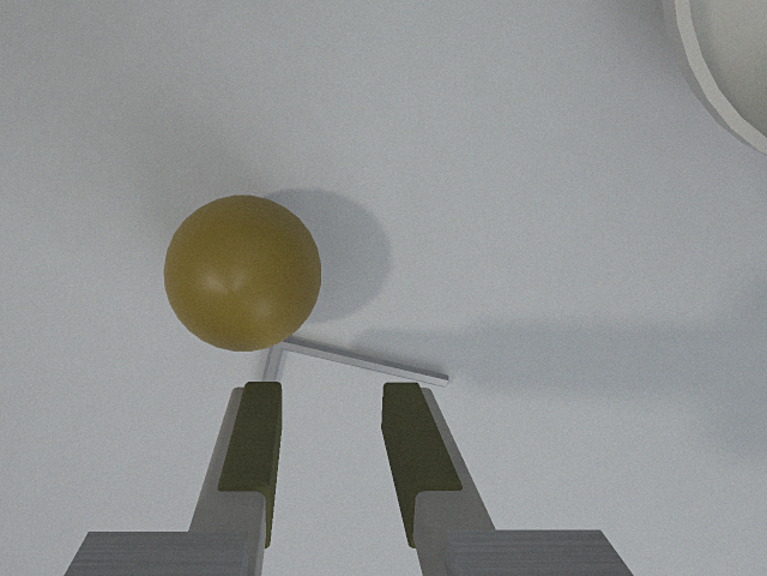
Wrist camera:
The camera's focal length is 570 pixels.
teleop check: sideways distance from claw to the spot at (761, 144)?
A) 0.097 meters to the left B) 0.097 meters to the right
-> B) 0.097 meters to the right
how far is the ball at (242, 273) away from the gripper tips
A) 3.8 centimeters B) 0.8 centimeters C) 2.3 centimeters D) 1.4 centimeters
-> A) 3.8 centimeters
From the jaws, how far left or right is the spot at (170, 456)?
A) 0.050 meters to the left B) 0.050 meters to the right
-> A) 0.050 meters to the left
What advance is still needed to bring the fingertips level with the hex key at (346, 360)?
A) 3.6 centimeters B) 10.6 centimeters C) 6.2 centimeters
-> A) 3.6 centimeters
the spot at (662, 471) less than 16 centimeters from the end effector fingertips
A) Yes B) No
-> A) Yes
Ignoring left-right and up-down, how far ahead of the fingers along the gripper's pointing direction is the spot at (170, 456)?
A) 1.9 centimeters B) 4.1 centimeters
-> B) 4.1 centimeters
